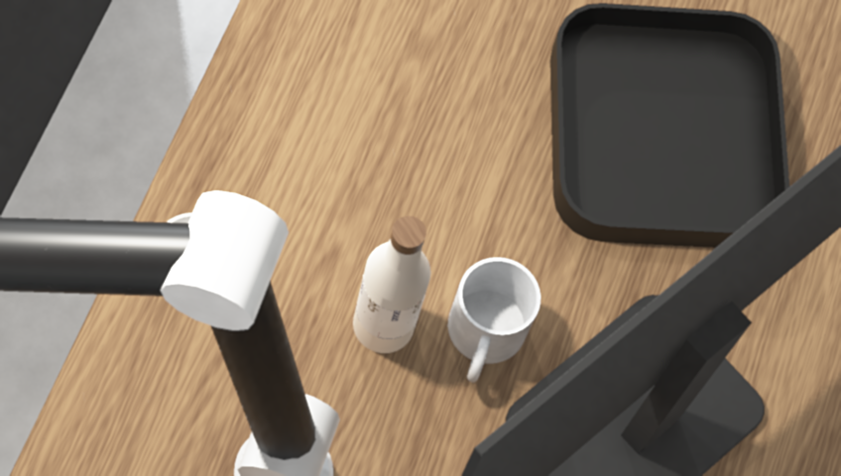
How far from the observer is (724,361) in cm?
197.4

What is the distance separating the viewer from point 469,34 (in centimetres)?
209.6

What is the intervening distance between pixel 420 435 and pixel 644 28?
0.515m

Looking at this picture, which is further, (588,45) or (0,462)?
(0,462)

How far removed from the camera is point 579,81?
2.086m

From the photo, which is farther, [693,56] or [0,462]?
[0,462]

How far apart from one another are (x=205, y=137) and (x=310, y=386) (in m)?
0.282

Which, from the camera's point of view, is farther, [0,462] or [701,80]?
[0,462]

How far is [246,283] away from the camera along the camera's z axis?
1.411 m

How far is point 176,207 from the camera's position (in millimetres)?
1982

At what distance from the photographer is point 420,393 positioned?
1.935 meters

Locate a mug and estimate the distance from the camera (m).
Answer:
[493, 311], 1.973 m

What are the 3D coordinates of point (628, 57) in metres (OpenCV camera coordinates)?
(0.218, -0.190, 2.104)

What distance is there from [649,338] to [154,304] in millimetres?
606

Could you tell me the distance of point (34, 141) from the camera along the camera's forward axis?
283.1 cm

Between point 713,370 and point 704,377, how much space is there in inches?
0.56

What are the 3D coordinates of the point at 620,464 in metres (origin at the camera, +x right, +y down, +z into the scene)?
(0.191, 0.217, 1.920)

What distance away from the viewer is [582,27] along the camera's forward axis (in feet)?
6.928
